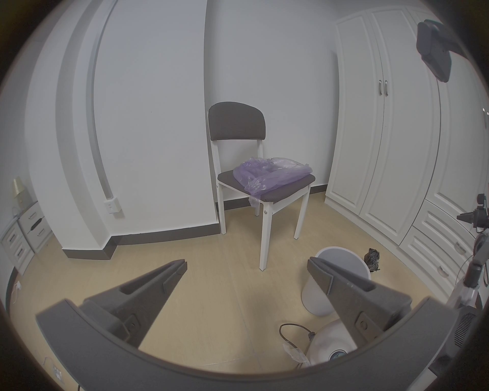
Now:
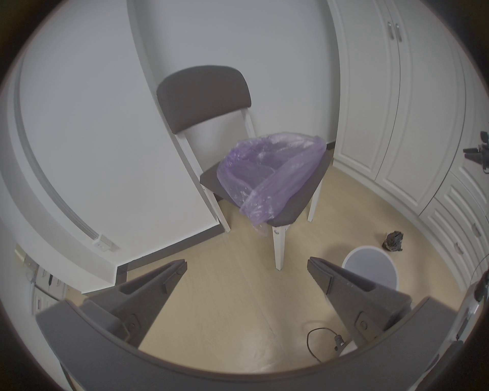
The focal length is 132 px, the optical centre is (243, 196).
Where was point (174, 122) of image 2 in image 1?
[214, 132]
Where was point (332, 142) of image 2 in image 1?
[326, 184]
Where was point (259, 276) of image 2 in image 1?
[243, 272]
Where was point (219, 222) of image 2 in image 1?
[219, 222]
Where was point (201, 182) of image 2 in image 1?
[218, 178]
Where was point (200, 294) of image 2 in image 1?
[183, 277]
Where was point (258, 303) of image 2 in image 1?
[237, 294]
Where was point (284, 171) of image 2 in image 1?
[277, 172]
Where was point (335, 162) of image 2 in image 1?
[326, 199]
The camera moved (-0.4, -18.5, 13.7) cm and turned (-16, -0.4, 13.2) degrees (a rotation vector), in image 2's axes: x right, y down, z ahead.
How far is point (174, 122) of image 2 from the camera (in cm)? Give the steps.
Same point in image 1: (214, 132)
Lens distortion: too large to triangulate
Depth by eye ≈ 34.7 cm
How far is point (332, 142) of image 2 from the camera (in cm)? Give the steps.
Same point in image 1: (326, 184)
Lens distortion: too large to triangulate
Depth by eye ≈ 115.9 cm
